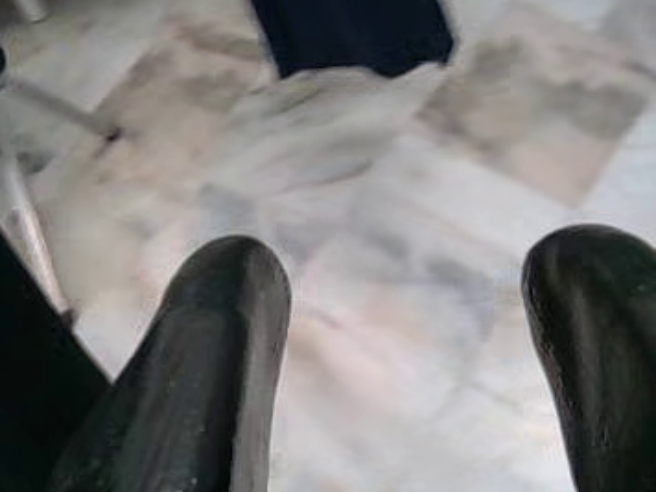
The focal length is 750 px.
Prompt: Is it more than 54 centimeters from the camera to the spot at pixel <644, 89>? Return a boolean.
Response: True

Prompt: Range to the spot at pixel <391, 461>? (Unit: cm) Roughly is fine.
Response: About 82 centimeters from the camera.

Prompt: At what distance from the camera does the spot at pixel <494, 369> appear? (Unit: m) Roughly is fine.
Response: It's about 0.87 meters away.

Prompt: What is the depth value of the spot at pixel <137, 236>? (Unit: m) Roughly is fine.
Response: Close to 1.14 meters.

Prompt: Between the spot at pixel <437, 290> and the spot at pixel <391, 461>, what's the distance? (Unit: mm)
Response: My estimate is 237 millimeters.

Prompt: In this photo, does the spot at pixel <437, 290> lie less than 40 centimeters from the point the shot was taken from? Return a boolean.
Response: False

